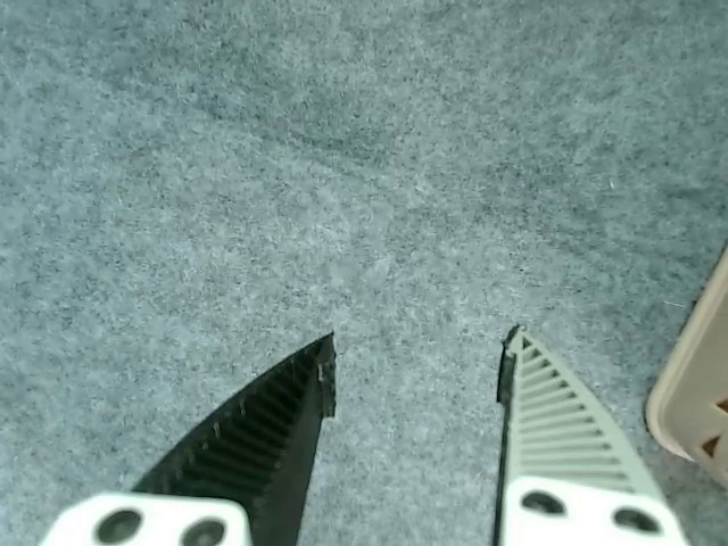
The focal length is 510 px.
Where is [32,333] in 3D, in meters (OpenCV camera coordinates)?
(-0.130, 0.024, 0.202)

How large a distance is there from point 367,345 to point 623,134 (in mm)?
119

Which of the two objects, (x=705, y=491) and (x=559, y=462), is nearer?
(x=559, y=462)

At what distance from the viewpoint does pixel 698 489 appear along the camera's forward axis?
0.652ft

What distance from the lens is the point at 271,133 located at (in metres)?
0.187

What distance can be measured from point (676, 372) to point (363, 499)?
0.128 metres

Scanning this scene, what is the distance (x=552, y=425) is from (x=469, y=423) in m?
0.107

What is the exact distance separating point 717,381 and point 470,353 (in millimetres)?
82

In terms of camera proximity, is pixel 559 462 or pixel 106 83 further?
pixel 106 83

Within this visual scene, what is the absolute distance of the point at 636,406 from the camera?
19.6cm

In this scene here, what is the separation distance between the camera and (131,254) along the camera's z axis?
0.196m

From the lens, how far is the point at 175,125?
0.188m

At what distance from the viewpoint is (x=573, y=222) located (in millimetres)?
187

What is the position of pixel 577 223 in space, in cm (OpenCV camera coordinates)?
(7.8, -1.8, 18.7)

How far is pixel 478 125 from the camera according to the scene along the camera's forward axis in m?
0.183

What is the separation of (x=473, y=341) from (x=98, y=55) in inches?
6.80

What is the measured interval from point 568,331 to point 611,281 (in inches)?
0.94

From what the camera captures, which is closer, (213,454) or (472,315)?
(213,454)

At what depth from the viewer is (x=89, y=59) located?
18.6cm

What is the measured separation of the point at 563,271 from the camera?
0.190 m

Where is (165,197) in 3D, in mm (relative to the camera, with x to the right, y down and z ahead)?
(-74, -28, 192)
